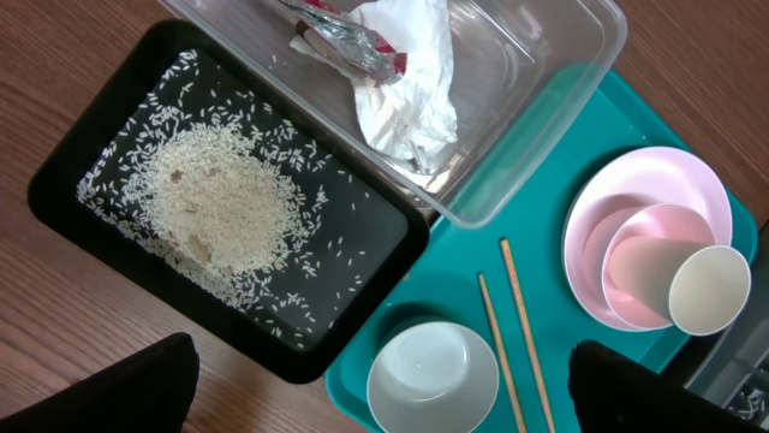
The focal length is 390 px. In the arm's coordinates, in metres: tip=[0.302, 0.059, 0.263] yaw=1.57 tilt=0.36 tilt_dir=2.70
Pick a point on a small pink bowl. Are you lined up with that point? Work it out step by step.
Small pink bowl: pixel (668, 221)
Spot straight below the gripper: (337, 216)
Gap right in the picture ~ 0.306 m
Gap up in the picture ~ -0.002 m
Picture right, in the arm's axes = (cos(yaw), sin(yaw)) = (cos(1.57), sin(1.57)) = (0.001, 1.000)
Picture up, in the arm's axes = (-sin(yaw), cos(yaw)) = (-1.000, 0.001)
Move = gap right * picture right + gap up * picture up = 0.306 * (0.001, 1.000) + (-0.002) * (-1.000, 0.001) = (0.002, 0.306) m
Target = tip + move = (0.302, 0.059) + (0.002, 0.306) = (0.304, 0.365) m
Length of the move = sqrt(0.002**2 + 0.306**2) = 0.306 m
Lined up (within 0.02 m)? 0.306 >= 0.02, so no
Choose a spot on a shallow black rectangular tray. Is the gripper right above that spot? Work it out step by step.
Shallow black rectangular tray: pixel (174, 36)
Spot straight below the gripper: (337, 216)
Gap right in the picture ~ -0.132 m
Gap up in the picture ~ 0.149 m
Picture right, in the arm's axes = (cos(yaw), sin(yaw)) = (cos(1.57), sin(1.57)) = (0.001, 1.000)
Picture up, in the arm's axes = (-sin(yaw), cos(yaw)) = (-1.000, 0.001)
Move = gap right * picture right + gap up * picture up = -0.132 * (0.001, 1.000) + 0.149 * (-1.000, 0.001) = (-0.149, -0.132) m
Target = tip + move = (0.302, 0.059) + (-0.149, -0.132) = (0.153, -0.073) m
Length of the move = sqrt((-0.149)**2 + (-0.132)**2) = 0.199 m
Lined up (within 0.02 m)? 0.199 >= 0.02, so no
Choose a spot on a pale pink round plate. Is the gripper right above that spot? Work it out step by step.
Pale pink round plate: pixel (657, 175)
Spot straight below the gripper: (337, 216)
Gap right in the picture ~ 0.317 m
Gap up in the picture ~ 0.041 m
Picture right, in the arm's axes = (cos(yaw), sin(yaw)) = (cos(1.57), sin(1.57)) = (0.001, 1.000)
Picture up, in the arm's axes = (-sin(yaw), cos(yaw)) = (-1.000, 0.001)
Move = gap right * picture right + gap up * picture up = 0.317 * (0.001, 1.000) + 0.041 * (-1.000, 0.001) = (-0.041, 0.317) m
Target = tip + move = (0.302, 0.059) + (-0.041, 0.317) = (0.261, 0.376) m
Length of the move = sqrt((-0.041)**2 + 0.317**2) = 0.320 m
Lined up (within 0.02 m)? 0.320 >= 0.02, so no
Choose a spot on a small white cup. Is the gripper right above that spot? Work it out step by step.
Small white cup: pixel (685, 277)
Spot straight below the gripper: (337, 216)
Gap right in the picture ~ 0.275 m
Gap up in the picture ~ -0.040 m
Picture right, in the arm's axes = (cos(yaw), sin(yaw)) = (cos(1.57), sin(1.57)) = (0.001, 1.000)
Picture up, in the arm's axes = (-sin(yaw), cos(yaw)) = (-1.000, 0.001)
Move = gap right * picture right + gap up * picture up = 0.275 * (0.001, 1.000) + (-0.040) * (-1.000, 0.001) = (0.040, 0.275) m
Target = tip + move = (0.302, 0.059) + (0.040, 0.275) = (0.342, 0.334) m
Length of the move = sqrt(0.040**2 + 0.275**2) = 0.278 m
Lined up (within 0.02 m)? 0.278 >= 0.02, so no
